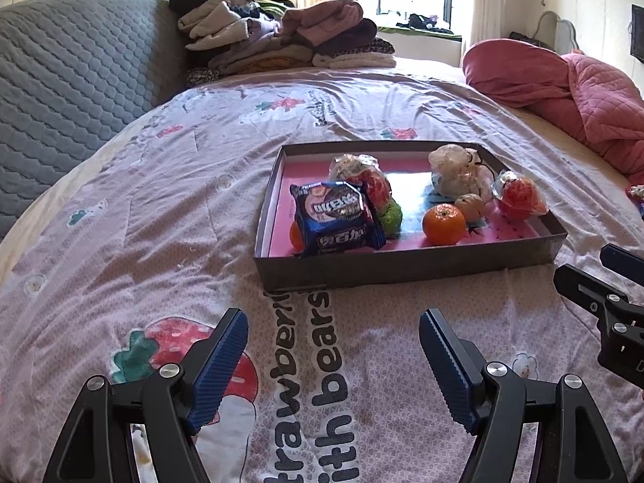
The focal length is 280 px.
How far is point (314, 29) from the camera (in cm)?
98.5
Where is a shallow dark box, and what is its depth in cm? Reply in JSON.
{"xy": [354, 267], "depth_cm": 21.5}
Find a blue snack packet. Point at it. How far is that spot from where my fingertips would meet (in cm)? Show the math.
Where the fingertips would meet: pixel (335, 311), depth ≈ 13.1 cm
Blue snack packet: pixel (336, 218), depth ≈ 19.5 cm
Forward = object depth - fingertip depth = 19.5 - 13.1 = 6.4 cm
Right of the fingertips ≈ 0.0 cm
Down from the fingertips ≈ -4.8 cm
Distance = sqrt(forward^2 + right^2 + down^2) = sqrt(6.4^2 + 0.0^2 + (-4.8)^2) = 8.0 cm
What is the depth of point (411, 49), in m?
2.35
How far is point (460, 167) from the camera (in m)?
0.30
